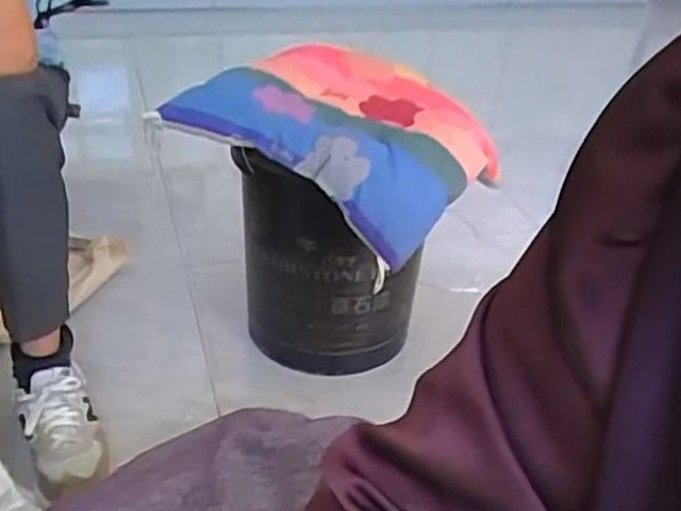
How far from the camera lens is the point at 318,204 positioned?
1.090 metres

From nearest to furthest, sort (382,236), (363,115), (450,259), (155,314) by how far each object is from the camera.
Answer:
1. (382,236)
2. (363,115)
3. (155,314)
4. (450,259)

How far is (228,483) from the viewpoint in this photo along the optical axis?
73.1 centimetres

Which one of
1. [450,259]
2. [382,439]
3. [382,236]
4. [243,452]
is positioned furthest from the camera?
[450,259]

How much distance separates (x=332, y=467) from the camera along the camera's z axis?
34.2cm

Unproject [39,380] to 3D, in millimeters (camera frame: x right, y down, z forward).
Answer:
(-425, 177, 1046)

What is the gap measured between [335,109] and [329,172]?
0.176m

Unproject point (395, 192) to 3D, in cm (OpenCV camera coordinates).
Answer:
(7.5, -8.7, 102.2)

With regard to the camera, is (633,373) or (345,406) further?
(345,406)

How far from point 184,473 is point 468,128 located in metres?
0.643

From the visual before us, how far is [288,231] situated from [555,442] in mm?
885

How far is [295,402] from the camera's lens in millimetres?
1303

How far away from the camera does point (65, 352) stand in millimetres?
1083

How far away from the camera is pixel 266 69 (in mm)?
1255

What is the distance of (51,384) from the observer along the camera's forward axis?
1050 mm

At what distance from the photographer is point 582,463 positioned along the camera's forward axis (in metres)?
0.268

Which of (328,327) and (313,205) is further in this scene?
(328,327)

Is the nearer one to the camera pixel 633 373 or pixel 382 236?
pixel 633 373

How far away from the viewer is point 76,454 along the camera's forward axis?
3.322 feet

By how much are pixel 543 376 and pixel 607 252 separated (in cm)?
5.8

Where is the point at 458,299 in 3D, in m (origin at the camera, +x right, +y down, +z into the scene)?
(0.241, 0.091, 1.526)

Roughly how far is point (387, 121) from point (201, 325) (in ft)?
1.884
